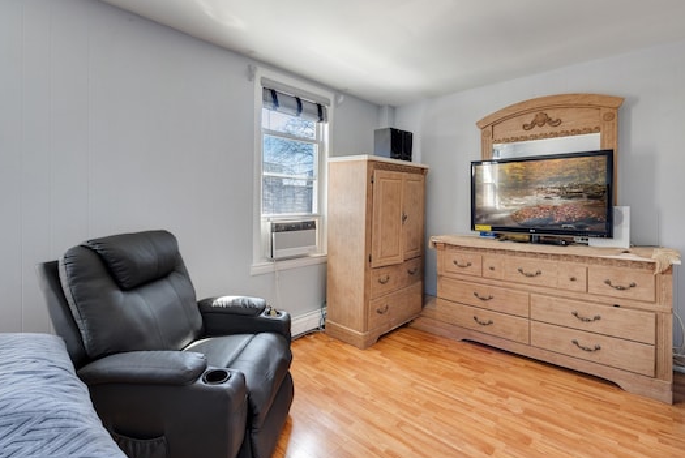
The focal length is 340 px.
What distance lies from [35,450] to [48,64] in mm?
2071

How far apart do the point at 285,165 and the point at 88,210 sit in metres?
1.51

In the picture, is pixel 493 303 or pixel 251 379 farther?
pixel 493 303

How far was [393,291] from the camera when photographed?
125 inches

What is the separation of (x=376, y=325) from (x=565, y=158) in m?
2.08

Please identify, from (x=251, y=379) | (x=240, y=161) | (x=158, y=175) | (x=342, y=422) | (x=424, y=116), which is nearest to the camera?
(x=251, y=379)

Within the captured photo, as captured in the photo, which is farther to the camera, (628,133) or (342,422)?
(628,133)

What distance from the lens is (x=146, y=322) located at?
5.47 ft

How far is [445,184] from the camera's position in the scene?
142 inches

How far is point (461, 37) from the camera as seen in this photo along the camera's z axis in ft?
7.48

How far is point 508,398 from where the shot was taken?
2139 mm

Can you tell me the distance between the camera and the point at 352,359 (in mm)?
2699

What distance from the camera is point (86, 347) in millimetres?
1446

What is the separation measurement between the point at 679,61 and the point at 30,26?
13.5ft

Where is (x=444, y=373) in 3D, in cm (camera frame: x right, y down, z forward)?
(74, 103, 245)

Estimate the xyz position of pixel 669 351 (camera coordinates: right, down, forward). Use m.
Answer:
(2.02, 0.75, 2.02)

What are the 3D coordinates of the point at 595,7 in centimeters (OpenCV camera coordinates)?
(152, -133, 188)

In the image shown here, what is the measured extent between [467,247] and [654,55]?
2.00 meters

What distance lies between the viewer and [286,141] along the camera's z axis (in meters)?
3.11

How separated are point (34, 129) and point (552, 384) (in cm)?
347

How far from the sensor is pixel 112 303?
1547 mm

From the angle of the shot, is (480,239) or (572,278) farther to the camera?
(480,239)

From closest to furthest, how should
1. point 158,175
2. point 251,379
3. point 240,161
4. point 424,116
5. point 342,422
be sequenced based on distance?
1. point 251,379
2. point 342,422
3. point 158,175
4. point 240,161
5. point 424,116
